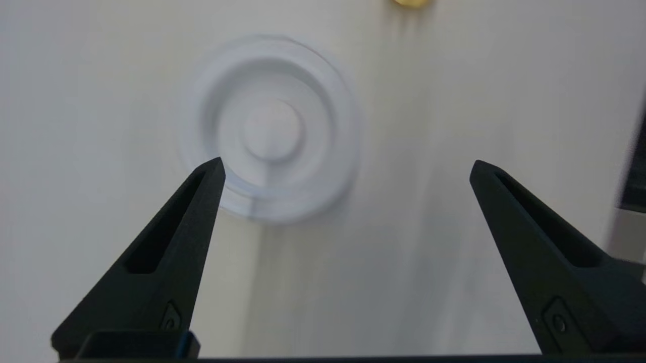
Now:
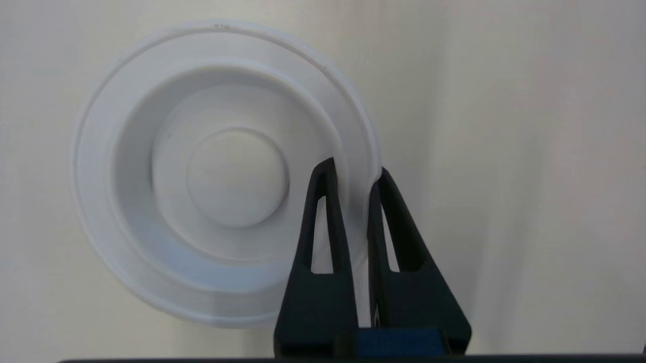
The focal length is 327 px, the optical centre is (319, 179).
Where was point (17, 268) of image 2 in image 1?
[140, 200]
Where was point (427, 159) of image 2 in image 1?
[436, 153]
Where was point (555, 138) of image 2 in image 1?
[526, 149]
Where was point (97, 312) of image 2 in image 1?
hidden
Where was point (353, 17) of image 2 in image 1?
[394, 55]
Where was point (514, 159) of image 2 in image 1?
[496, 159]
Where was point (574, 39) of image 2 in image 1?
[539, 83]
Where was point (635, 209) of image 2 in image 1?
[583, 208]
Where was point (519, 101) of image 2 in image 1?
[501, 120]
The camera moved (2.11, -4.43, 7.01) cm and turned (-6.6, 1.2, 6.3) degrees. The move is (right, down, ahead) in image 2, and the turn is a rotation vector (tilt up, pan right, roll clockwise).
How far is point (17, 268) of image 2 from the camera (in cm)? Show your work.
In image 1: (140, 200)
Lens distortion: small
Corrected for the turn = (140, 200) rotated by (6.6, -1.2, -6.3) degrees = (133, 182)
Parallax in x = 133 - 17 = 116 px
Pixels from centre = 133 - 319 = -186 px
Depth = (focal length * move right - pixels from centre * move ahead) / parallax = (327 * 2.11 - (-186) * 7.01) / 116 = (689.97 - (-1303.86)) / 116 = 1993.83 / 116 = 17.2 cm
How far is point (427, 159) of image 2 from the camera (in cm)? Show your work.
In image 1: (436, 153)
Lens distortion: small
Corrected for the turn = (436, 153) rotated by (6.6, -1.2, -6.3) degrees = (425, 102)
Parallax in y = 102 - 159 = -57 px
Pixels from centre = 102 - 179 = -77 px
Depth = (focal length * move down - pixels from centre * move ahead) / parallax = (327 * (-4.43) - (-77) * 7.01) / (-57) = (-1448.61 - (-539.77)) / (-57) = -908.84 / (-57) = 15.9 cm
